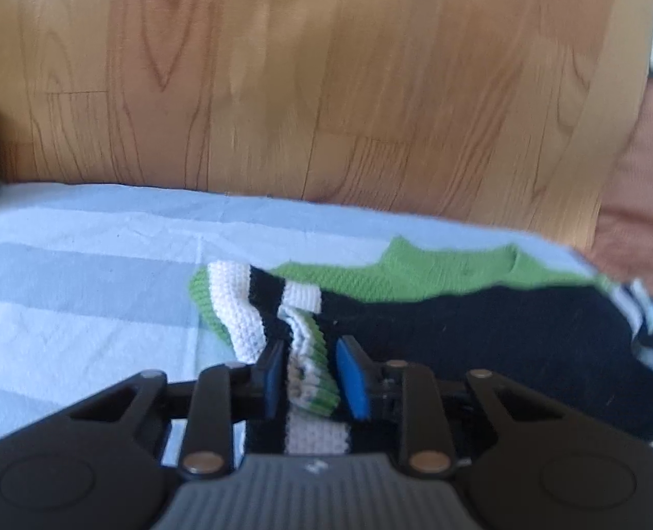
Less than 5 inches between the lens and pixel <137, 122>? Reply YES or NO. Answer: NO
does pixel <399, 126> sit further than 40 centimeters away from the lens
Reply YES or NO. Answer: NO
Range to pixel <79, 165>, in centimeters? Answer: 28.6 centimeters
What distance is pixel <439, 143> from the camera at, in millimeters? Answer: 334 millimeters
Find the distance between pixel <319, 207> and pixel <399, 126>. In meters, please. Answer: 0.103 meters
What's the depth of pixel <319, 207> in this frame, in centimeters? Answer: 34.6 centimeters
